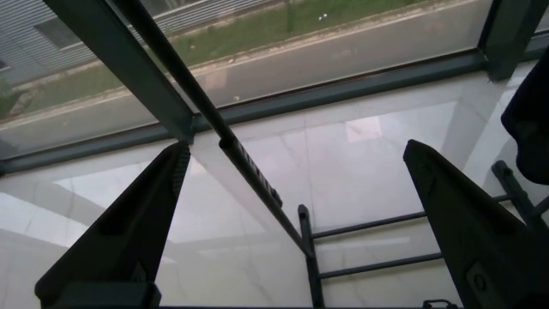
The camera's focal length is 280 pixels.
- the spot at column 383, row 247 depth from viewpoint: 115 centimetres
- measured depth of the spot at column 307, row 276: 115 centimetres
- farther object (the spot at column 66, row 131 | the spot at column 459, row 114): the spot at column 66, row 131
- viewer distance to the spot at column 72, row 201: 166 centimetres
